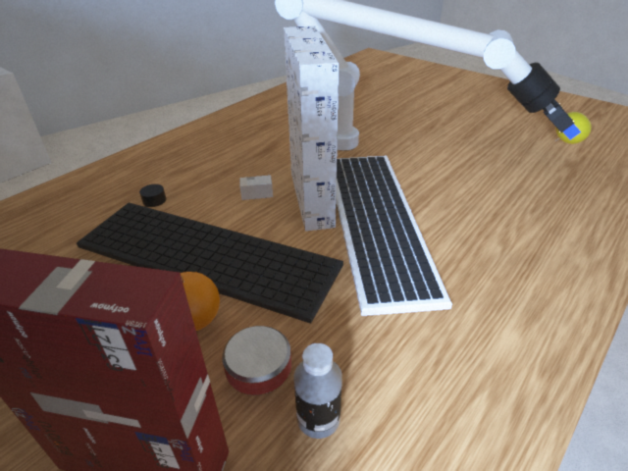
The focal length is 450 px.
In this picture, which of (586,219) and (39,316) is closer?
(39,316)

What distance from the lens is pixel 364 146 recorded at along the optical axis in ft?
3.417

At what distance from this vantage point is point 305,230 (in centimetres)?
79.7

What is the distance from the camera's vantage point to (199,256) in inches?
28.71

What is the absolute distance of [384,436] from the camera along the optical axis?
50.8 centimetres

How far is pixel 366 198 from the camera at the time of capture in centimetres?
84.6

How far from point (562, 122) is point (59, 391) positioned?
892 millimetres

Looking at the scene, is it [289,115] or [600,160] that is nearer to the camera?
[289,115]

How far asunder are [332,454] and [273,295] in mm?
237

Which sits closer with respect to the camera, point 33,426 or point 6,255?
point 6,255

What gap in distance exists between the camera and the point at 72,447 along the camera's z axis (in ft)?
1.436

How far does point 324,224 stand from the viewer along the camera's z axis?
79.6 cm

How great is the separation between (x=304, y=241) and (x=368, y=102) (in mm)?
619

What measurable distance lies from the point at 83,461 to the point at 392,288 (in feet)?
1.418

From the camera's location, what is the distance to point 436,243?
0.768 metres

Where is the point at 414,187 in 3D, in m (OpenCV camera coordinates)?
(0.202, -0.095, 0.904)

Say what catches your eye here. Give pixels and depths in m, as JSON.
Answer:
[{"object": "keyboard", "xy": [218, 258], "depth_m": 0.720}, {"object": "can", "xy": [257, 360], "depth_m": 0.547}, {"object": "bottle", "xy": [318, 392], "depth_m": 0.454}, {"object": "cylinder", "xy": [152, 195], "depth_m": 0.850}]

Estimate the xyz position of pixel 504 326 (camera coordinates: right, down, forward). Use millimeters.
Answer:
(266, 126, 628)
